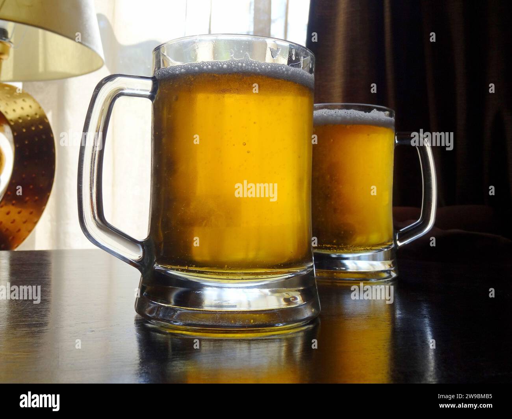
the small beer mug seen at (361, 192) or the glass base seen at (227, 301) in front: the glass base
the beer mug seen at (217, 184)_width: 0.123 m
the small beer mug seen at (361, 192) max extent: 0.131 m
sensor-to-beer mug seen at (217, 184) distance: 0.399 m
the mug handle seen at (95, 168) distance from lens: 0.423 m
